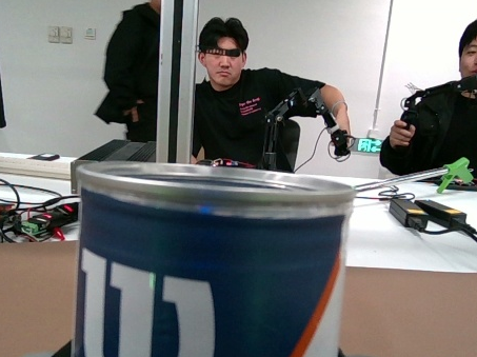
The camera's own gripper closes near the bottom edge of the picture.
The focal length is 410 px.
Move the jaws to point at the can at pixel [212, 268]: how far each way? Round it. Use a full sentence.
The in-plane displacement between the gripper axis and the can at pixel [212, 268] amounts to 1cm to the right and 5cm up.

Estimate the camera's range to the can at pixel [212, 268]. Round it. Use a full sentence.
In this image, the depth of the can at pixel [212, 268] is roughly 9cm.

